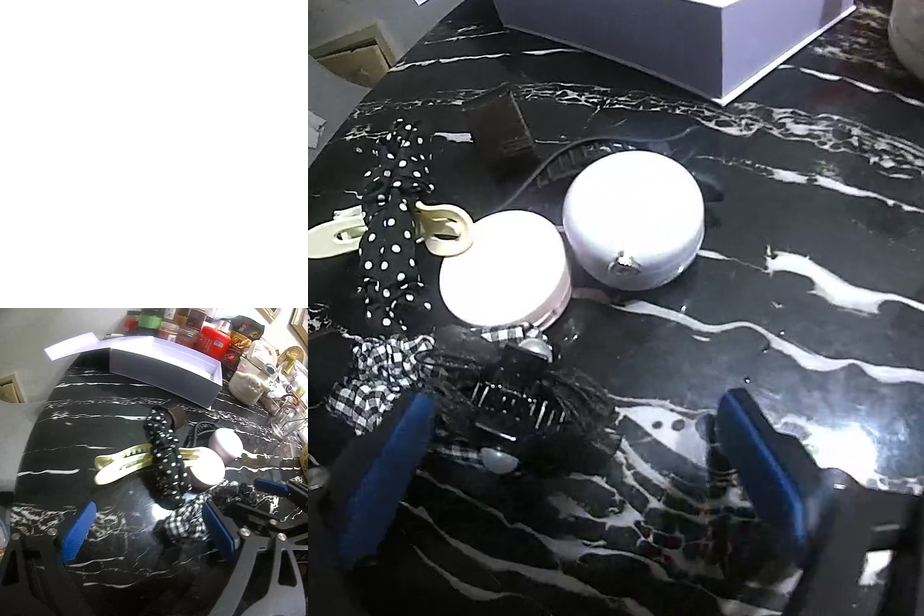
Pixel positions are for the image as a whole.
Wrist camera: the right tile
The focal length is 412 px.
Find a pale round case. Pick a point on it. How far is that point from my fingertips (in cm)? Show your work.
Where the fingertips would meet: at (576, 392), depth ≈ 12.9 cm
Pale round case: at (634, 231), depth ≈ 13.0 cm
Forward = object depth - fingertip depth = 13.0 - 12.9 = 0.1 cm
Right of the fingertips ≈ 1.9 cm
Down from the fingertips ≈ -5.2 cm
Distance = √(forward² + right² + down²) = √(0.1² + 1.9² + (-5.2)²) = 5.5 cm
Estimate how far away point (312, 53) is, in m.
0.839
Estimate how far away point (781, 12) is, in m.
0.179
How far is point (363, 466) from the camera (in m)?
0.073
